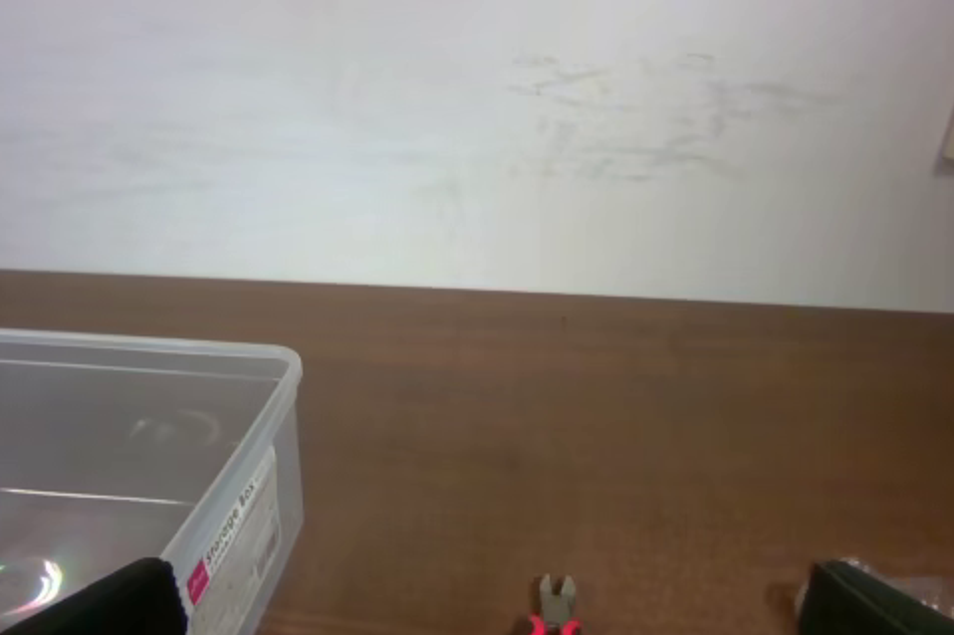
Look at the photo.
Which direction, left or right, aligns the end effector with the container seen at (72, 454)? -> Left
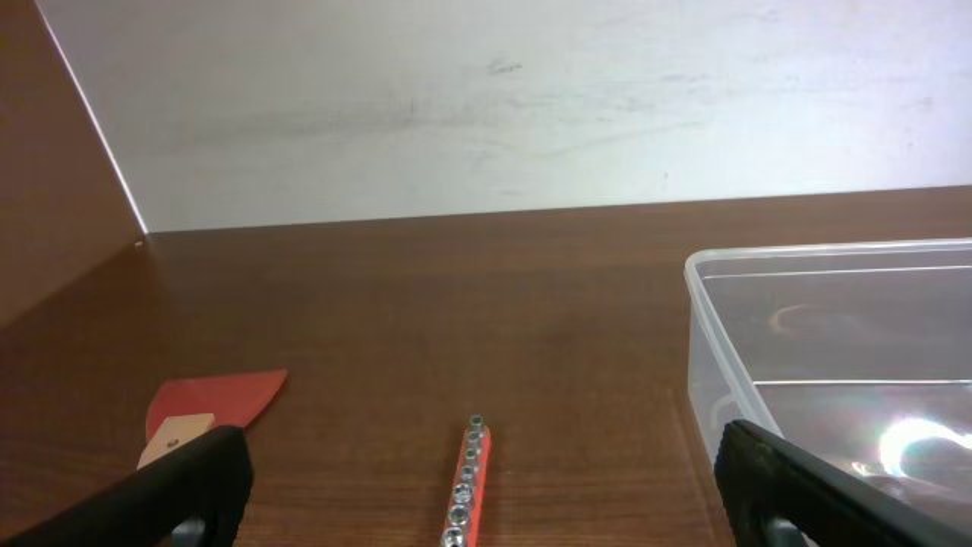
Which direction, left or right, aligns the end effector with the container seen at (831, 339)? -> Right
